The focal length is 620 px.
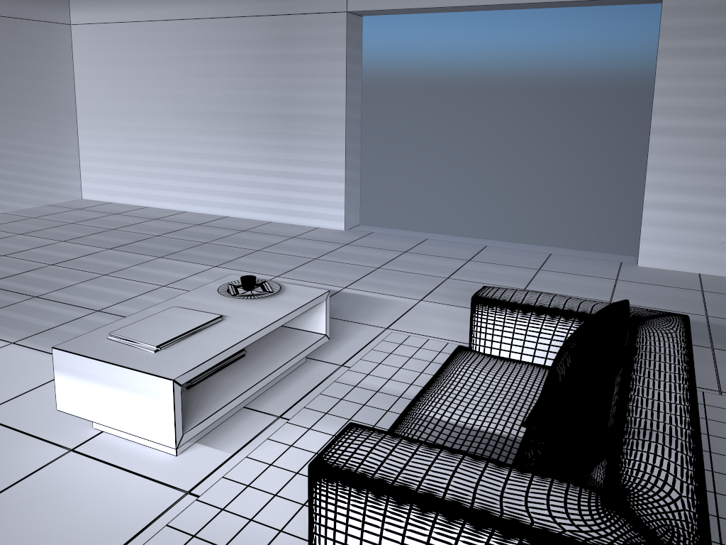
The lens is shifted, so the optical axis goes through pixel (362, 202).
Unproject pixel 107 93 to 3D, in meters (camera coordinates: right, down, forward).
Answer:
(-3.18, -1.36, 7.77)

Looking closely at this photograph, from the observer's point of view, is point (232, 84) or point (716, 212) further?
point (232, 84)

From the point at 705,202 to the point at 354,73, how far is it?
346cm

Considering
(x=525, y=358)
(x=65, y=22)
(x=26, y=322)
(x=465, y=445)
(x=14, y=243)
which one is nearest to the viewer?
(x=465, y=445)

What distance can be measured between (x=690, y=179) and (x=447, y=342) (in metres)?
2.80

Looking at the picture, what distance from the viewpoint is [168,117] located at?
740 cm

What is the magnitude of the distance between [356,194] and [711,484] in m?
4.76

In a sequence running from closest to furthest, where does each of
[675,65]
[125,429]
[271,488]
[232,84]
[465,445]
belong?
1. [465,445]
2. [271,488]
3. [125,429]
4. [675,65]
5. [232,84]

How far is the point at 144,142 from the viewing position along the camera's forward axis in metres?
7.62

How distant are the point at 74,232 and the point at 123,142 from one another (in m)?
1.78

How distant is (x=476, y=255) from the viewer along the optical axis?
5.67m

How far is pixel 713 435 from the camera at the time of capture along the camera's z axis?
270 cm

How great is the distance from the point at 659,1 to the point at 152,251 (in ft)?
16.0

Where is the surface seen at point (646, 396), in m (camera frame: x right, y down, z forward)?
(0.86, 0.59, 1.90)

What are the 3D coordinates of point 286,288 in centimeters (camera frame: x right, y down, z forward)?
(-42, 46, 339)

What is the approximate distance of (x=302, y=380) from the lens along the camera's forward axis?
316 cm

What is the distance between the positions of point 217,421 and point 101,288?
7.48 feet

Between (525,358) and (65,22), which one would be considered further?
(65,22)

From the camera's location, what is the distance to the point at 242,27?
6.76 m

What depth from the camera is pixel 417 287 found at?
185 inches

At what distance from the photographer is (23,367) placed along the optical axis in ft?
10.7

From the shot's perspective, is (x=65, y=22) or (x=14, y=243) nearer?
(x=14, y=243)

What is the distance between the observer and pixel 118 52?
299 inches
